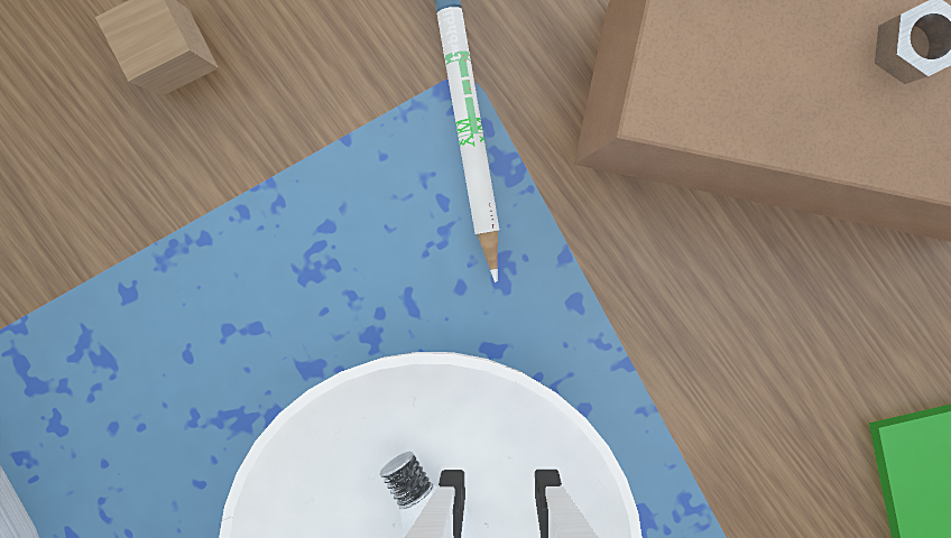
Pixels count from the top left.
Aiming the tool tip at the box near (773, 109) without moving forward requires 6.8 cm to the right and 9.7 cm up.
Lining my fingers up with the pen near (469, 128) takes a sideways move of 1.0 cm to the left.
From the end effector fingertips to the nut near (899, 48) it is 14.5 cm.
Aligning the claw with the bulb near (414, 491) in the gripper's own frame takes 2.9 cm to the left and 2.3 cm down.
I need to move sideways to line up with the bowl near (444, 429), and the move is 2.0 cm to the left.
